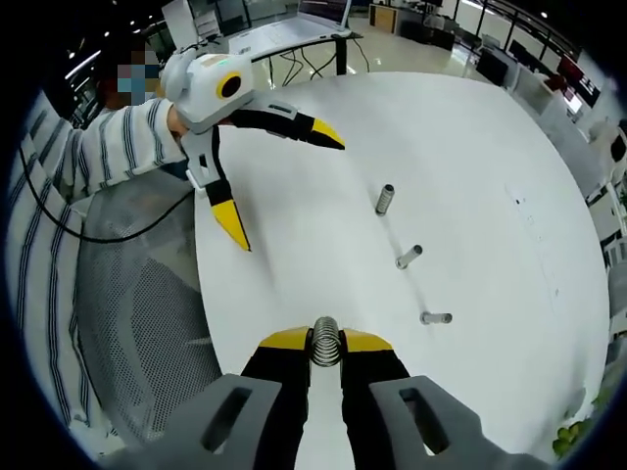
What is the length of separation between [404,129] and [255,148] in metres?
0.284

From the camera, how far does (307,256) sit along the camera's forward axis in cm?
26.3

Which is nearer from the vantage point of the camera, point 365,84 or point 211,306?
point 211,306

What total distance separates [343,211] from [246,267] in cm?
15.2

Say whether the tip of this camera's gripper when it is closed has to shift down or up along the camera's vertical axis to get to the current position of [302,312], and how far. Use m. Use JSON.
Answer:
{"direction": "down", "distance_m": 0.028}

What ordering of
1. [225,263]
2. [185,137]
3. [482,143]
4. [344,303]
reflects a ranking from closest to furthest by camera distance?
[185,137] < [344,303] < [225,263] < [482,143]

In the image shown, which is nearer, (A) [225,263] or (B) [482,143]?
(A) [225,263]

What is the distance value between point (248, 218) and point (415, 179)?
264 millimetres

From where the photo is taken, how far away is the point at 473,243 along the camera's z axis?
25.3cm

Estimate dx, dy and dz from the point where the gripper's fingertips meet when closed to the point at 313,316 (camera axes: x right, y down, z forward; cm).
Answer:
(-1.4, 3.2, 11.1)

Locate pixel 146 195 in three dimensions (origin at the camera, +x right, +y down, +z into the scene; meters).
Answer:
(-0.276, -0.068, 0.233)

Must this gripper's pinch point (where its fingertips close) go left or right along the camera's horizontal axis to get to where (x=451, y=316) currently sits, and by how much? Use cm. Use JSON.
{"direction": "right", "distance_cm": 12.7}

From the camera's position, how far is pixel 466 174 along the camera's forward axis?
0.972 ft

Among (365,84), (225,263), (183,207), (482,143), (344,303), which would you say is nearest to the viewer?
(344,303)

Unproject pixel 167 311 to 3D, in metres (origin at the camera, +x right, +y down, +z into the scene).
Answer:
(-0.220, 0.104, 0.221)

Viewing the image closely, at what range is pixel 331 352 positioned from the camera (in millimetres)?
98

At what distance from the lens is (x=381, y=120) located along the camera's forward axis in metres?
0.349

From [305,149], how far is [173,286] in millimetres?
307

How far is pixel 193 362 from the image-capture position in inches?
8.46

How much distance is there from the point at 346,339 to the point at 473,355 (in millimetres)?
250

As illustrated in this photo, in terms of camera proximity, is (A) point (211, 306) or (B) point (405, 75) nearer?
(A) point (211, 306)

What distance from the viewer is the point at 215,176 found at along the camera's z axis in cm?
16.2

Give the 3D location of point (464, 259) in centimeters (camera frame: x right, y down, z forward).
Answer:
(20.5, 3.0, 24.6)

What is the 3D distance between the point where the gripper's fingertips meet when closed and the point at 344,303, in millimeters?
118

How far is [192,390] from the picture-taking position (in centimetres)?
18.5

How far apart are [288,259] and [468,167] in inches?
14.11

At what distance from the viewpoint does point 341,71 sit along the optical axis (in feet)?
1.715
